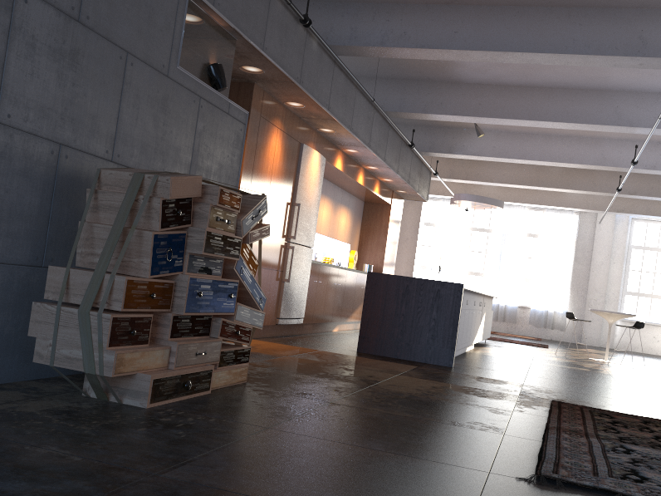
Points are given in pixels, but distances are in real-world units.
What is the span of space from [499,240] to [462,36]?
46.9 ft

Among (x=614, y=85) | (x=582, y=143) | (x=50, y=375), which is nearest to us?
(x=50, y=375)

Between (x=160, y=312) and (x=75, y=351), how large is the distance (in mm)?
623

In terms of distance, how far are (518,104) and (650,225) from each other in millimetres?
12117

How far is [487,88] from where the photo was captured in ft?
35.5

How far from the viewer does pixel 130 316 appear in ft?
12.4

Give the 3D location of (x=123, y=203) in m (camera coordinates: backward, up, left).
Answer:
(-3.90, 0.24, 1.10)

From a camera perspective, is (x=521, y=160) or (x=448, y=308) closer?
(x=448, y=308)

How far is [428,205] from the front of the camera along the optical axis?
2259cm

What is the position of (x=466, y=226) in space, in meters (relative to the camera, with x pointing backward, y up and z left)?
(-22.10, 0.65, -4.08)

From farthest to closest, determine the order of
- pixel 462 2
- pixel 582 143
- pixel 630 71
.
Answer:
pixel 582 143, pixel 630 71, pixel 462 2

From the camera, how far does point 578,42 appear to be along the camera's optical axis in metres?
7.69

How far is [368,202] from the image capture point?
14.5 m

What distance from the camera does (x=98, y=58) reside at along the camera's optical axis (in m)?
4.38

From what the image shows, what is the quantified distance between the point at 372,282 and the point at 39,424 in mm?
5843

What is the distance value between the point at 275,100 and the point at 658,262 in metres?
16.1

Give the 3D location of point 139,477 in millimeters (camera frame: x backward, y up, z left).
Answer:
(-2563, -803, 670)

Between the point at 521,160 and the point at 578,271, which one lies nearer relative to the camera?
the point at 521,160

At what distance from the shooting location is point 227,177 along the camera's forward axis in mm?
6193

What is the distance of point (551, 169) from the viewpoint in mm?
16078

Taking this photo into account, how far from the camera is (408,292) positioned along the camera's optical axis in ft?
28.1

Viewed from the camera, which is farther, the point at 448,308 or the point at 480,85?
the point at 480,85

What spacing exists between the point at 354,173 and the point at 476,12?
403 centimetres
